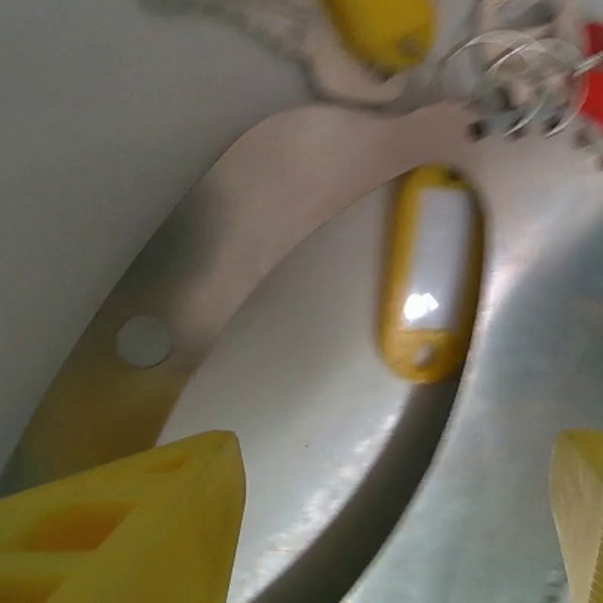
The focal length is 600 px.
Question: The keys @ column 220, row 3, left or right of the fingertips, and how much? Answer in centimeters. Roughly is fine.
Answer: Around 3 centimeters to the left.

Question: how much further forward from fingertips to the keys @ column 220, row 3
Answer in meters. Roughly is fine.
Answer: About 0.05 meters, forward only.

